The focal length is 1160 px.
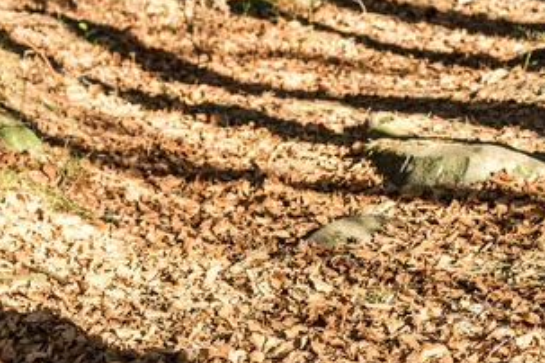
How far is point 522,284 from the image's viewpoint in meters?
7.09

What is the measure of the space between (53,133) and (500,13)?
5637 millimetres

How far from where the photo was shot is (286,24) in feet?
43.2

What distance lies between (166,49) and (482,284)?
6.44m

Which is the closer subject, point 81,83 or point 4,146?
point 4,146

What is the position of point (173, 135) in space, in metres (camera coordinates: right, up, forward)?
(-0.90, 0.42, 10.73)

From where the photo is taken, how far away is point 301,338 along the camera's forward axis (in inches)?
271

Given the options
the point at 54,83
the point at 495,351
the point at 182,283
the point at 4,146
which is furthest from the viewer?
the point at 54,83

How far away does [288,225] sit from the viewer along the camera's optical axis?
8.70 meters

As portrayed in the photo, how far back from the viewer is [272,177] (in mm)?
9659

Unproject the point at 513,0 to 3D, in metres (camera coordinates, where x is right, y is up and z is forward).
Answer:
(2.85, 2.14, 13.56)

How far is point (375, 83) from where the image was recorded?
465 inches

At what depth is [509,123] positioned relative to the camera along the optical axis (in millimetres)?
10308

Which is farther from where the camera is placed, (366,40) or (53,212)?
(366,40)

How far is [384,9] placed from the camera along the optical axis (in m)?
13.7

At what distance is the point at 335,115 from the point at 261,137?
2.64 ft

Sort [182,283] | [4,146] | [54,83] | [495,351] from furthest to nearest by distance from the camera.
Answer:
[54,83] > [4,146] > [182,283] > [495,351]

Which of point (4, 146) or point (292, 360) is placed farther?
point (4, 146)

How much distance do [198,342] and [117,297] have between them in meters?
0.92

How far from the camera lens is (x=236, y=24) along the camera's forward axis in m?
13.3

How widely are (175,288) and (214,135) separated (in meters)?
3.09

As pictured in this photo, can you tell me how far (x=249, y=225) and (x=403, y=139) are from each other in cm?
183

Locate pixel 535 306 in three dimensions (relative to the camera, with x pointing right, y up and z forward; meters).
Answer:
(1.55, -0.74, 6.78)
